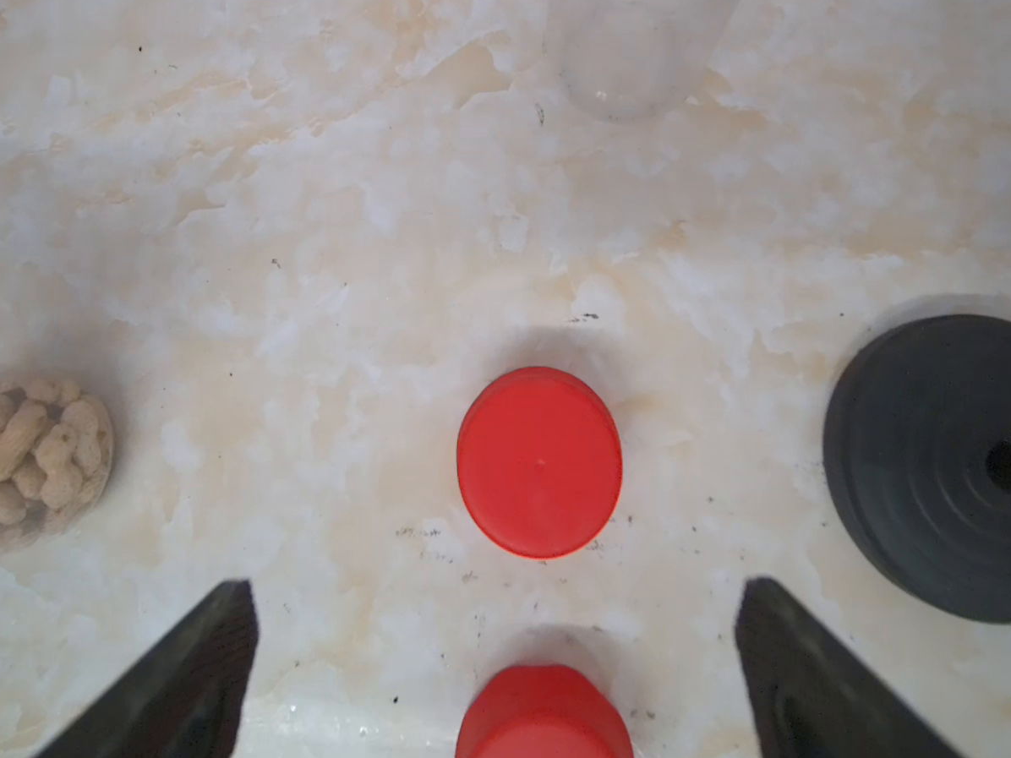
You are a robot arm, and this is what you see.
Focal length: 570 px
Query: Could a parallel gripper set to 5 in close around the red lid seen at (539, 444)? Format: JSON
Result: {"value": true}
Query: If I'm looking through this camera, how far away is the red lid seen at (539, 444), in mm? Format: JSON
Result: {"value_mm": 225}
